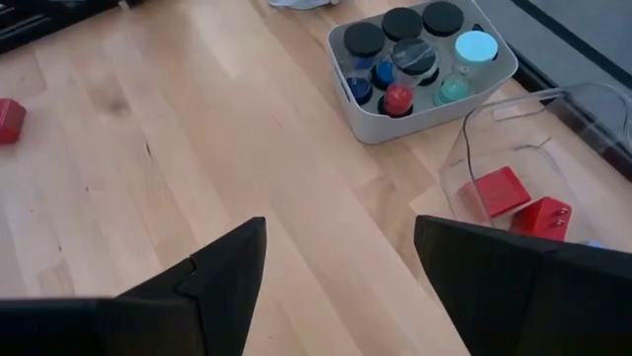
To have a horizontal scan of the image reach the dark cap seen at (441, 15) only after the red plug block seen at (540, 221), should it begin at the left or right edge?
right
If the red plug block seen at (540, 221) tows the dark cap seen at (441, 15) behind it, which way is the pair heading in the image, right or left?
right
